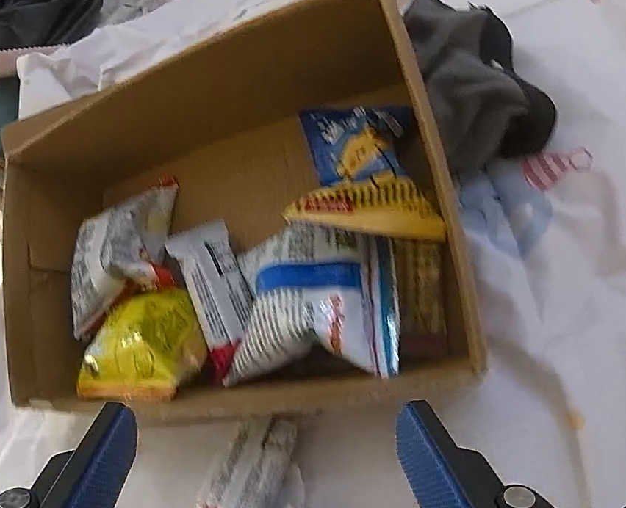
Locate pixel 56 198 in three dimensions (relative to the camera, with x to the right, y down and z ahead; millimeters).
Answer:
(-198, -47, 312)

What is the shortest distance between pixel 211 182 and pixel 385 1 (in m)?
0.185

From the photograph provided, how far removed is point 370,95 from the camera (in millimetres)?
284

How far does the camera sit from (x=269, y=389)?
0.729 feet

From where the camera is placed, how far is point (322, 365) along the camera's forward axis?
23.3 cm

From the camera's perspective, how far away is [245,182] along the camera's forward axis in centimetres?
30.8

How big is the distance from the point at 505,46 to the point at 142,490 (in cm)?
41.0

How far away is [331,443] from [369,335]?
7.1cm

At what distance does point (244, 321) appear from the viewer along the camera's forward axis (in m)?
0.274

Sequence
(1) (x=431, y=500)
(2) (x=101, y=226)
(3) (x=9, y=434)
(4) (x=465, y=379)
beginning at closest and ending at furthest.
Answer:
(1) (x=431, y=500)
(4) (x=465, y=379)
(2) (x=101, y=226)
(3) (x=9, y=434)

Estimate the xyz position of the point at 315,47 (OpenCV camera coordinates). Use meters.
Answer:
(0.004, -0.114, 0.231)

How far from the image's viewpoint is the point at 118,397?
0.238 metres

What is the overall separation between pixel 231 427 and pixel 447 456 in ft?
0.676

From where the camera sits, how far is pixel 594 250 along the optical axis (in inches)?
8.96

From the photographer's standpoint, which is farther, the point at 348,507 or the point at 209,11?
the point at 209,11

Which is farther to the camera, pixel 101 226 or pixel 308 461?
pixel 101 226

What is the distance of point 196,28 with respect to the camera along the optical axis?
23.89 inches

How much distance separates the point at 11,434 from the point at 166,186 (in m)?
0.284

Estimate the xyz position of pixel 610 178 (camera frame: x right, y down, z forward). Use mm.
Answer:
(187, -50, 237)

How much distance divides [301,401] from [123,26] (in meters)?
0.713

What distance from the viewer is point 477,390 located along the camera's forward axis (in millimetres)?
220

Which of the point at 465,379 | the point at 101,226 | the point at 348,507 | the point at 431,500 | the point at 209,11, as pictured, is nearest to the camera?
the point at 431,500
